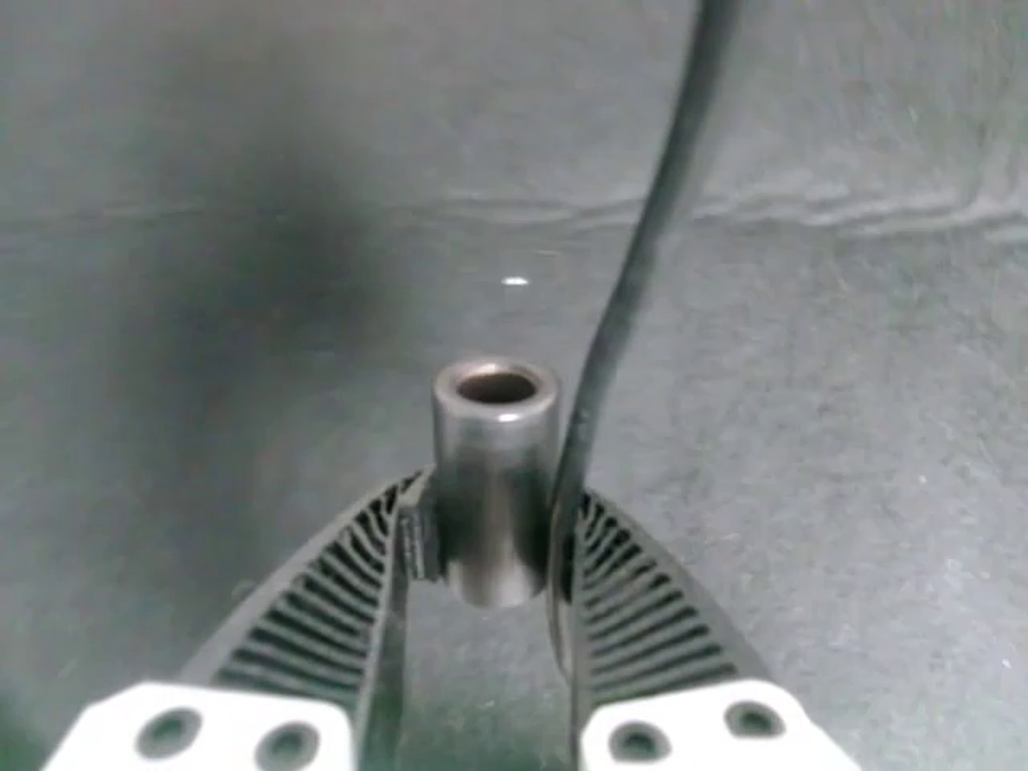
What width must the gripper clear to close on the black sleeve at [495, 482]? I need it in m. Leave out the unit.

0.020

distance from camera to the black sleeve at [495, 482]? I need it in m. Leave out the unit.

0.113

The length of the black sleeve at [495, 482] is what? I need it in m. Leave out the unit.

0.042

